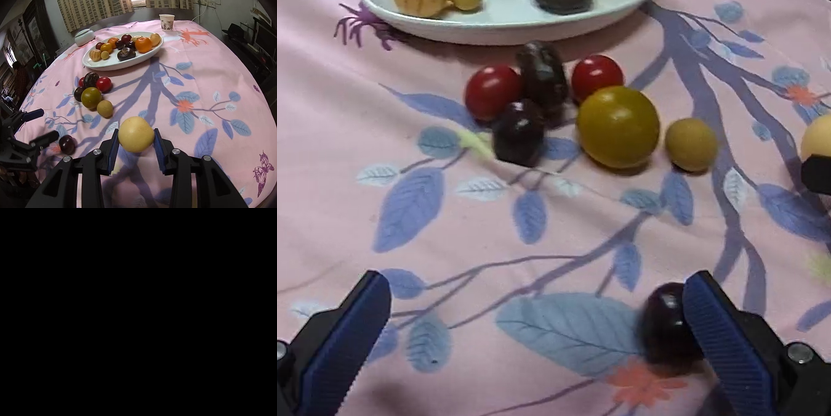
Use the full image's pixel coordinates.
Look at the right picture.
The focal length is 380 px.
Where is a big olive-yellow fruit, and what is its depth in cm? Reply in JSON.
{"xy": [616, 125], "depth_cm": 16.5}
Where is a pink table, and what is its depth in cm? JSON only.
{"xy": [288, 158], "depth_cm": 18.9}
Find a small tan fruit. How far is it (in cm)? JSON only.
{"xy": [690, 143], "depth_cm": 17.0}
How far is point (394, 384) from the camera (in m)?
0.117
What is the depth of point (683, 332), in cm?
11.3
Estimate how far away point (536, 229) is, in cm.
16.2
